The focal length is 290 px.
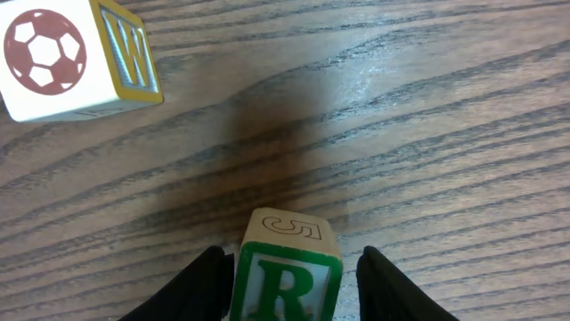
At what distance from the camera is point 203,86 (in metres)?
0.105

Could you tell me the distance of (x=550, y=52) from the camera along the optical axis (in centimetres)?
10.0

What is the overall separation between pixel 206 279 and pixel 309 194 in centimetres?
5.0

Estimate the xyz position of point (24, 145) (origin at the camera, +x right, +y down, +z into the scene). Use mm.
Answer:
(-100, -6, 109)

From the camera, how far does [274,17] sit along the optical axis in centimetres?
10.1

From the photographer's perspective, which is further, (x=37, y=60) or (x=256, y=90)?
(x=256, y=90)

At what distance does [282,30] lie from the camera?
10.1 cm

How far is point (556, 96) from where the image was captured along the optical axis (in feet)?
0.336

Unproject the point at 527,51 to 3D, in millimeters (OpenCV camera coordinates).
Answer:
(85, -39, 100)

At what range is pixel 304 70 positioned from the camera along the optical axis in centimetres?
10.3

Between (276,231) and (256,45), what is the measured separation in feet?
0.210

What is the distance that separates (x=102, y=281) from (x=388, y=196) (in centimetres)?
12.0

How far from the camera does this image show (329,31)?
0.101 m

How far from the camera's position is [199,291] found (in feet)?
0.228

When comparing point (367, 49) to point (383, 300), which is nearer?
point (383, 300)

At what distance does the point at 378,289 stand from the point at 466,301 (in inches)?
2.67
